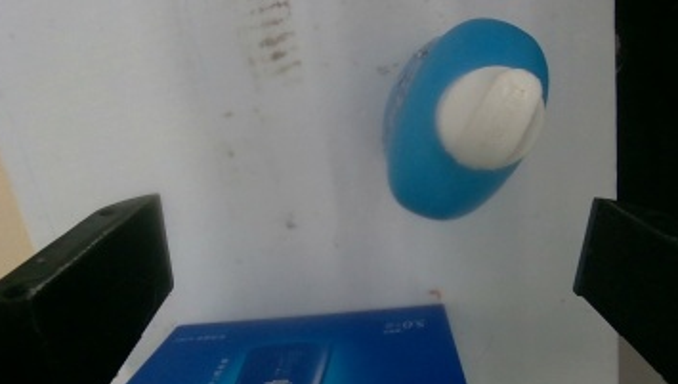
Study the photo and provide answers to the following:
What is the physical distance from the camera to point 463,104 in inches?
5.08

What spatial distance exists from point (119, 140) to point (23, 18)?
11.8 centimetres

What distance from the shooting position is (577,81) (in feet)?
0.986

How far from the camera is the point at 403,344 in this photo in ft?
1.004

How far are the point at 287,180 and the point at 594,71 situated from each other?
0.241 meters

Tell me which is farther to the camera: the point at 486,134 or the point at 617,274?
the point at 486,134

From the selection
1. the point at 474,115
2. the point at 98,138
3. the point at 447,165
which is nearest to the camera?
the point at 474,115

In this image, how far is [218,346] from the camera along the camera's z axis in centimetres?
33.8

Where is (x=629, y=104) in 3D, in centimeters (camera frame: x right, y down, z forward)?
(30.6, -9.2, 44.0)

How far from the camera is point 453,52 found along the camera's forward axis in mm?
151

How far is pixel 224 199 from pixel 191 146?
0.051 meters

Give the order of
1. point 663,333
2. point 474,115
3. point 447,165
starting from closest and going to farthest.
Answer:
point 663,333 < point 474,115 < point 447,165

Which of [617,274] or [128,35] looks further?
[128,35]

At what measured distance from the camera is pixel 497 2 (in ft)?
0.958

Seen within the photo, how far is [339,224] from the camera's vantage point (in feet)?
1.128

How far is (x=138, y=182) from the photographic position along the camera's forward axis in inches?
13.80

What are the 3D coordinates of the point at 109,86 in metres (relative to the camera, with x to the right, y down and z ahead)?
(-0.186, -0.085, 0.331)

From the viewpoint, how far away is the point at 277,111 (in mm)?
325

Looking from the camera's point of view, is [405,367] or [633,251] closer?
[633,251]

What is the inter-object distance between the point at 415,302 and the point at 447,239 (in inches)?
2.47

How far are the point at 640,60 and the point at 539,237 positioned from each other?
246 millimetres

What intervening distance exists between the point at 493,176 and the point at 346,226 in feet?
0.659

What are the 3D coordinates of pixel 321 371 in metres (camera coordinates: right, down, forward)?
(-0.012, 0.126, 0.289)
